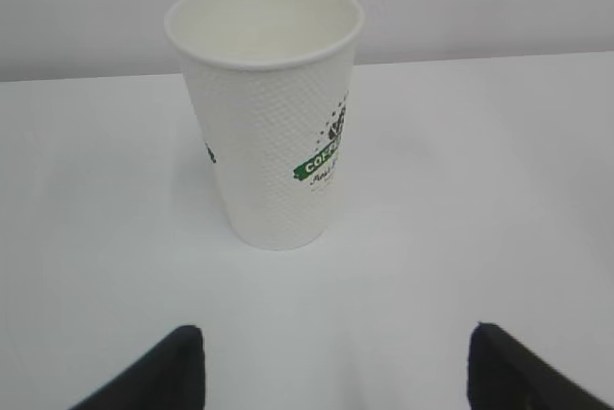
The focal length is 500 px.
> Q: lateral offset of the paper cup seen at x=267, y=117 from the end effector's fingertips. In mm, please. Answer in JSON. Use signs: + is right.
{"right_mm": -28}
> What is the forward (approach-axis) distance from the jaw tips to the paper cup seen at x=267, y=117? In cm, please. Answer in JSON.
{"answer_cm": 10.8}
